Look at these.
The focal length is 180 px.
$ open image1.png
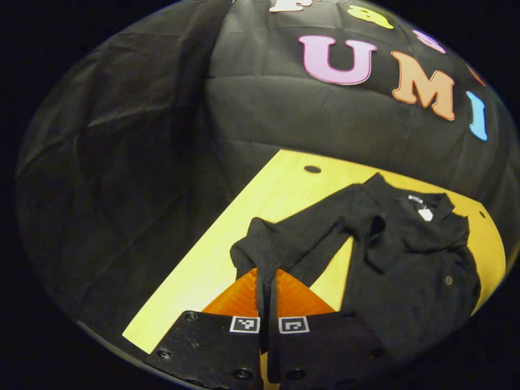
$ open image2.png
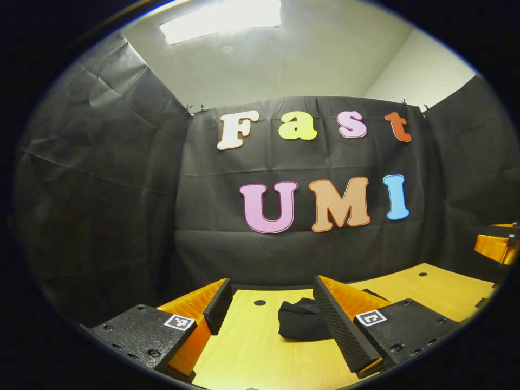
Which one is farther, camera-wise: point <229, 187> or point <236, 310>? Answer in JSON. {"estimate": "point <229, 187>"}
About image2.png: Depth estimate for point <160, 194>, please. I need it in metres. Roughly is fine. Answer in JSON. {"estimate_m": 0.80}
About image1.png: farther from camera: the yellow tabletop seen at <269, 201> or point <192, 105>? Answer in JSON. {"estimate": "point <192, 105>"}
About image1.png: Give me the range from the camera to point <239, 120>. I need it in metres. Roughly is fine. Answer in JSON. {"estimate_m": 0.68}
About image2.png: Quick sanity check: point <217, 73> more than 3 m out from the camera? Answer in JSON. {"estimate": false}
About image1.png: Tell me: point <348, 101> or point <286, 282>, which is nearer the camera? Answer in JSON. {"estimate": "point <286, 282>"}
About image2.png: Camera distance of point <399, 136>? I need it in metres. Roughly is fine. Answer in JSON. {"estimate_m": 0.75}
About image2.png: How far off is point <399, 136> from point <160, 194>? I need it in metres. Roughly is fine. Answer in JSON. {"estimate_m": 1.45}
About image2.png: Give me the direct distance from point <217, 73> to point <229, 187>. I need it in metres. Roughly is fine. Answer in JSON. {"estimate_m": 1.92}
